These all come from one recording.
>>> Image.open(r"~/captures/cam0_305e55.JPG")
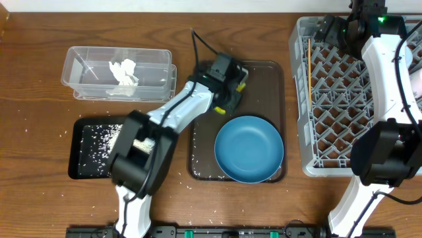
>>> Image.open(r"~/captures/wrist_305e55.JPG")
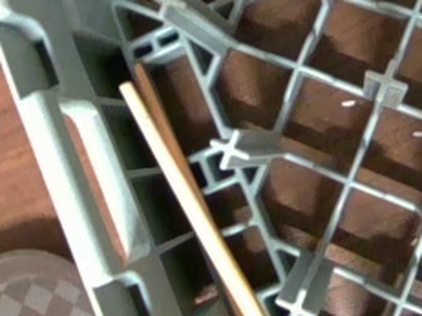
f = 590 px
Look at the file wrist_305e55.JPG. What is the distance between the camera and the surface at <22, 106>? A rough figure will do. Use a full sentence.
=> By my estimate, the surface at <22, 106> is 8 in from the camera.
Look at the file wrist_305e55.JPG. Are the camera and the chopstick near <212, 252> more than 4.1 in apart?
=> yes
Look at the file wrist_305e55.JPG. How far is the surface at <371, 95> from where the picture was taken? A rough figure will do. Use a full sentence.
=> The camera sees the surface at <371, 95> at a depth of 10 in.
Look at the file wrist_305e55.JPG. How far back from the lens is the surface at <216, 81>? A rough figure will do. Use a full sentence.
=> The surface at <216, 81> has a depth from the camera of 11 in.
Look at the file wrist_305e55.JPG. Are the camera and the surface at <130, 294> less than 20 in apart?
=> yes
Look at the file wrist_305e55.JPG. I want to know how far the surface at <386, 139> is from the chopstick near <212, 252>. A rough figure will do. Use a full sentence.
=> In the real scene, the surface at <386, 139> and the chopstick near <212, 252> are separated by 4 in, point to point.
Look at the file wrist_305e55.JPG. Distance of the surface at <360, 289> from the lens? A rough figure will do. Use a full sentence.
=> The surface at <360, 289> lies at roughly 11 in from the camera.
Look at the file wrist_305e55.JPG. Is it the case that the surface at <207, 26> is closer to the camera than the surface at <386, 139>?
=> yes
